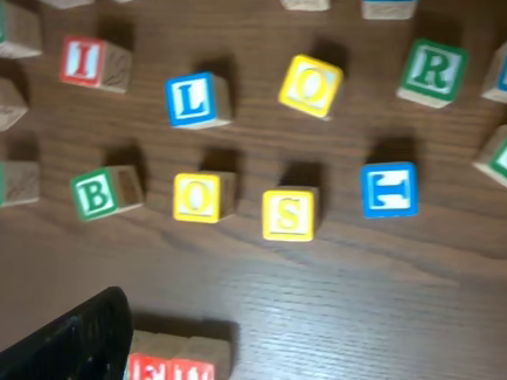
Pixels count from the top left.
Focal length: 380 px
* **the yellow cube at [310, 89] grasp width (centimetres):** 3.2
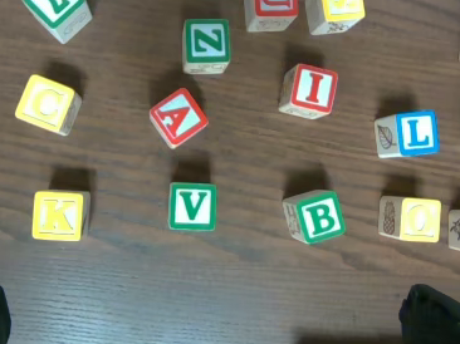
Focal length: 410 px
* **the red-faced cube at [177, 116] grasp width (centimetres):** 3.1
